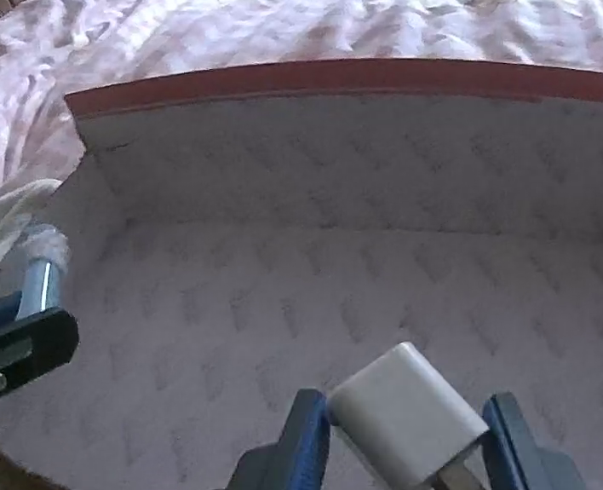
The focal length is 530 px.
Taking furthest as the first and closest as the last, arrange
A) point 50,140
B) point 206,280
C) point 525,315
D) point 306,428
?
1. point 50,140
2. point 206,280
3. point 525,315
4. point 306,428

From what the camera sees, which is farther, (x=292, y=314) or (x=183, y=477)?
(x=292, y=314)

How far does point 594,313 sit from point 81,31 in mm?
728

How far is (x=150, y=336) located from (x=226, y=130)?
10.1 cm

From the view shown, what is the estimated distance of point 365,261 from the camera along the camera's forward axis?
239 mm

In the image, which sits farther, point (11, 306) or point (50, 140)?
point (50, 140)

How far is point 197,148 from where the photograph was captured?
252 mm

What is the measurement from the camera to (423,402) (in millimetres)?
106

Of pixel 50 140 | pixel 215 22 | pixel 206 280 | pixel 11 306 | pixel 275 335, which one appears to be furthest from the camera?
pixel 215 22

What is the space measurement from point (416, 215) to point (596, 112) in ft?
0.32

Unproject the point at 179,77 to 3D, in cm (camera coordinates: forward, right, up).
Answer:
(22.5, -5.7, 7.5)

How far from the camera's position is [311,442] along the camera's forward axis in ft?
0.33

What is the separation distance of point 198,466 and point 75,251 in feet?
0.48

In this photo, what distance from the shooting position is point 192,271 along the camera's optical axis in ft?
0.86

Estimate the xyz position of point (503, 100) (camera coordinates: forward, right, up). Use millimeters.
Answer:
(180, 74, 56)

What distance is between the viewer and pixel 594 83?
0.521 ft

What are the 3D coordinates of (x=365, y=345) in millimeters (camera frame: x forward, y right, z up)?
(205, 25, -40)

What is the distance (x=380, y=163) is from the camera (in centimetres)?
22.4

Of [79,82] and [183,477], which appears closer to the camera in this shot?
[183,477]

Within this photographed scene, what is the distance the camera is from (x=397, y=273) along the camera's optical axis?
229mm

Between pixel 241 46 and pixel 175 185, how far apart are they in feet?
0.86

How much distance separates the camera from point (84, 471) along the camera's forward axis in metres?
0.19

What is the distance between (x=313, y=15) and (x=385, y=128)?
343mm
